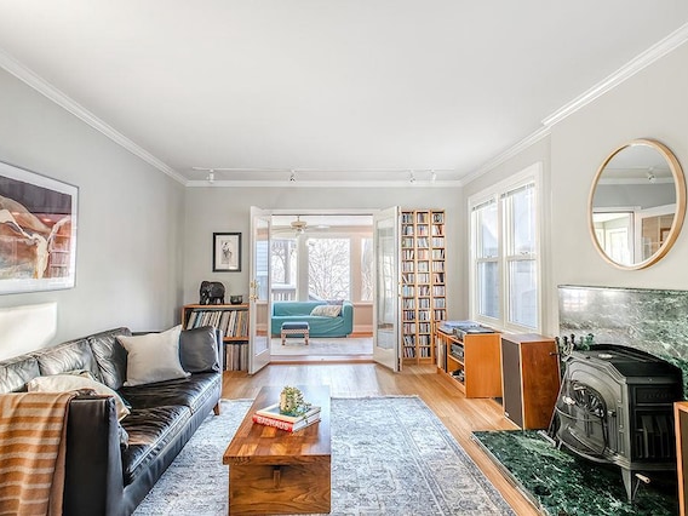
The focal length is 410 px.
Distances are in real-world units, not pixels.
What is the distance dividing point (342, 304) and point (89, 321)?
5.11 m

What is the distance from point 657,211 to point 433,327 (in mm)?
3585

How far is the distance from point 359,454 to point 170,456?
1236 millimetres

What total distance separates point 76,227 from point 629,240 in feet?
13.0

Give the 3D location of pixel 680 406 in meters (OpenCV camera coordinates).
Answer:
(1.48, 0.65, 1.78)

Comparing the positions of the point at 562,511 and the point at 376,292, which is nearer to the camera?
the point at 562,511

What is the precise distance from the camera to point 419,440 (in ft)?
10.2

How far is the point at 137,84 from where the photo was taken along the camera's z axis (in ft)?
9.15

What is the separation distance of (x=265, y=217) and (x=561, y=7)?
423cm

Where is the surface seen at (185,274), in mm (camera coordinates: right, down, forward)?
(-2201, 227, 5689)

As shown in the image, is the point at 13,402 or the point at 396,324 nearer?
the point at 13,402

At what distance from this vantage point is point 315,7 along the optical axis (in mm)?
1978

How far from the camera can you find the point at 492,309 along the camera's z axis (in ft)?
16.5

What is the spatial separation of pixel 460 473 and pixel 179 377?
86.9 inches

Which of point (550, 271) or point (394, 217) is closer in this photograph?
point (550, 271)

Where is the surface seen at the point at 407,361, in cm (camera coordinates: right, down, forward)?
(90, 146, 573)

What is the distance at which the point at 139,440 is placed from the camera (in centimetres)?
218

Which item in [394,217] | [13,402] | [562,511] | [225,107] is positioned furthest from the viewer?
[394,217]

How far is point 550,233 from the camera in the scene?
3.68 metres

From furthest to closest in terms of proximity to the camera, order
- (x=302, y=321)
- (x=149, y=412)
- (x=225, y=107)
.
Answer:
(x=302, y=321), (x=225, y=107), (x=149, y=412)

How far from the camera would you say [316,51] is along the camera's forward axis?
2.37 metres

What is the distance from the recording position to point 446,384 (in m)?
4.63

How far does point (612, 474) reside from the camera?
2526mm
